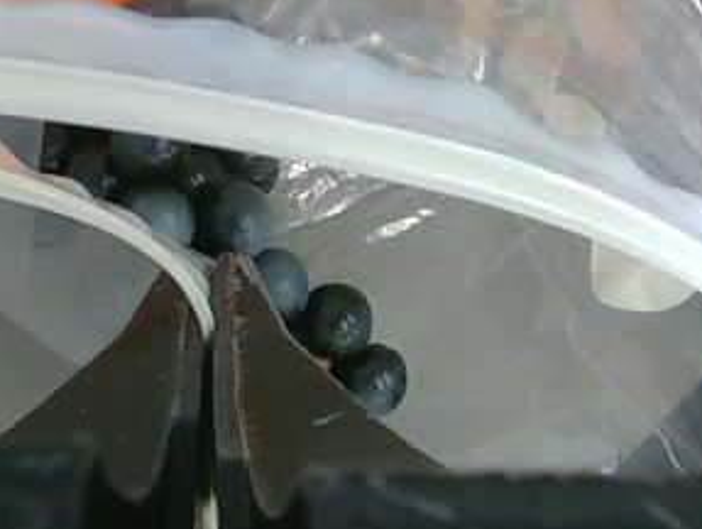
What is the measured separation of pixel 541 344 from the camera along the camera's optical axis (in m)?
0.338

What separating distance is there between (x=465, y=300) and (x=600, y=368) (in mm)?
61

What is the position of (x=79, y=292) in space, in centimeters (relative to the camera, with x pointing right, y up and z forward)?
(-7.3, -0.8, 25.3)

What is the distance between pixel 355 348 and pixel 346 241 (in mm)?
47

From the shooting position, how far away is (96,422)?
0.084 m

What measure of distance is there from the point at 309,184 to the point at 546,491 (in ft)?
0.833

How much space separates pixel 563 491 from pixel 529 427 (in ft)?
1.005

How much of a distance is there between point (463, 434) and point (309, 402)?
23.6 centimetres

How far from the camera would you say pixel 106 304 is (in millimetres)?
256

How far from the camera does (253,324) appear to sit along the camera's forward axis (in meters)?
0.114

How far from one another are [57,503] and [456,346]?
0.945 ft

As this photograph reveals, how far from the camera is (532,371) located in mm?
336

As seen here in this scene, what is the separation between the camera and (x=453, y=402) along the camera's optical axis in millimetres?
319

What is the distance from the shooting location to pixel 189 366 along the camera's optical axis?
0.328ft

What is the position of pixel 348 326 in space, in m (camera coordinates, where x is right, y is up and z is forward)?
(-0.001, -0.016, 0.254)

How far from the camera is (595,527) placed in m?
0.035

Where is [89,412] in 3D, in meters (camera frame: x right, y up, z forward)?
(-0.024, -0.013, 0.086)

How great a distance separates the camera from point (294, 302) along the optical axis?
25.0 cm
